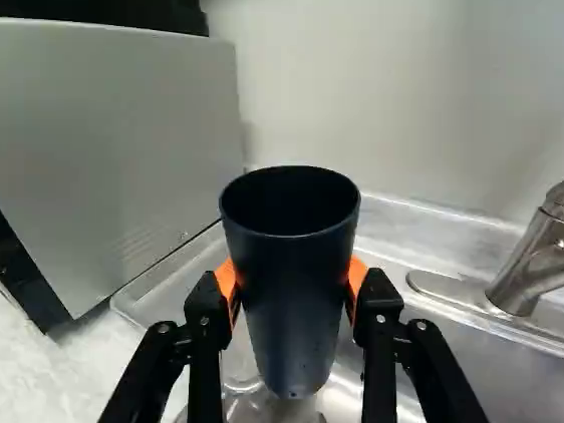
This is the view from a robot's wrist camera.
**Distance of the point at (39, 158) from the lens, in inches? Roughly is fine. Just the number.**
9

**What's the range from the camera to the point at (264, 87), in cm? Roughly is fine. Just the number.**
47

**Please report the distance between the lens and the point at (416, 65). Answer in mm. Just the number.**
347

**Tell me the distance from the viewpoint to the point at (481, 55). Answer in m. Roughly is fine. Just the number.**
0.31

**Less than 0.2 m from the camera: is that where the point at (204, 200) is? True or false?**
false

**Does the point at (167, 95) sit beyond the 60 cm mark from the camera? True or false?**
false

